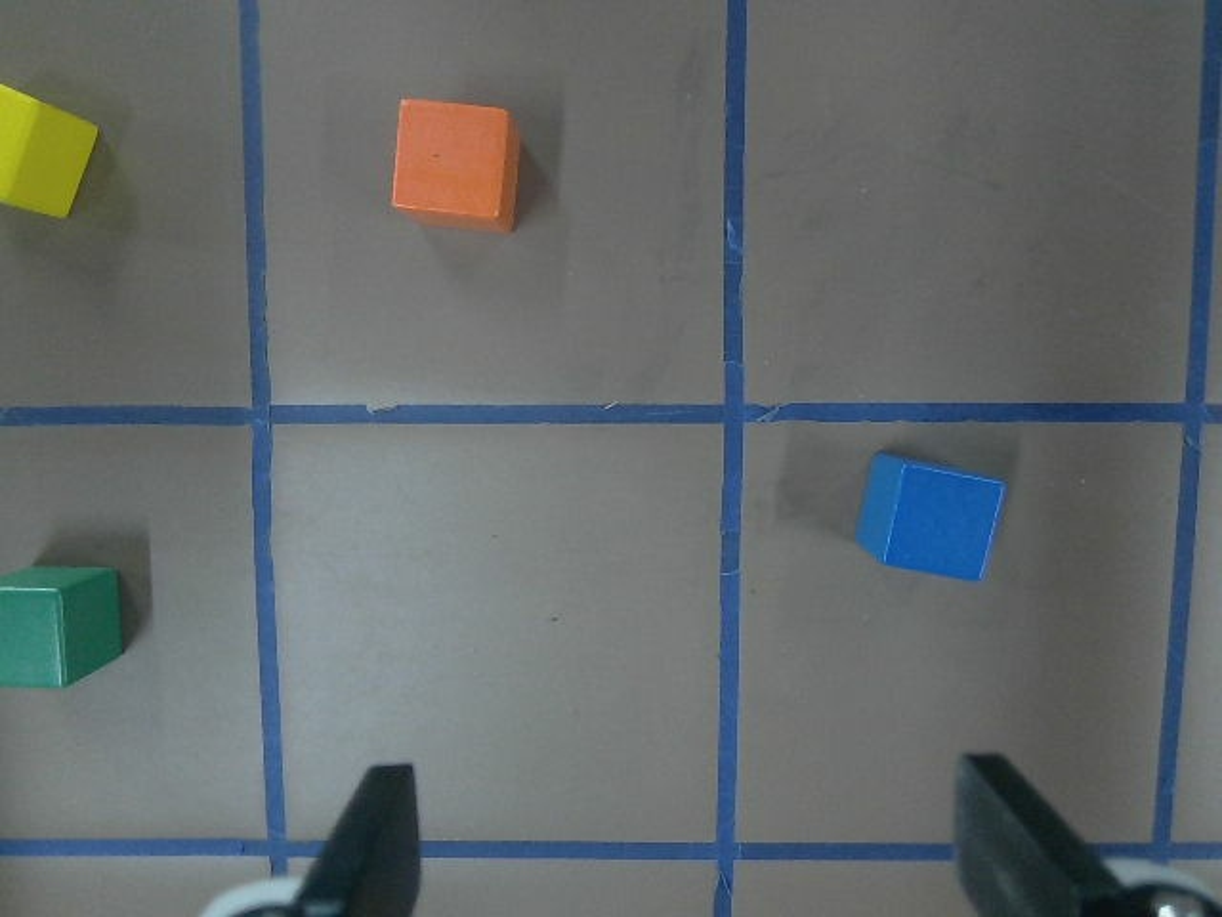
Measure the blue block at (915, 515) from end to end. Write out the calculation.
Physical size ≈ 6.4 cm
Edge pixels: (863, 503), (995, 534)
Size in the image = √((995 − 863)² + (534 − 503)²) = 136 px
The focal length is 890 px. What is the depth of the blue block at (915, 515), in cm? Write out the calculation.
Depth = focal length × physical size / size in the image = 890 × 6.4 / 136 = 41.9 cm
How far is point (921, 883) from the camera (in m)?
0.484
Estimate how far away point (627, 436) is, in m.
0.461
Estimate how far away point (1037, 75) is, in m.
0.439
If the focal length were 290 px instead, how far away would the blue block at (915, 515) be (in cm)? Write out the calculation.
Depth = focal length × physical size / size in the image = 290 × 6.4 / 136 = 13.6 cm
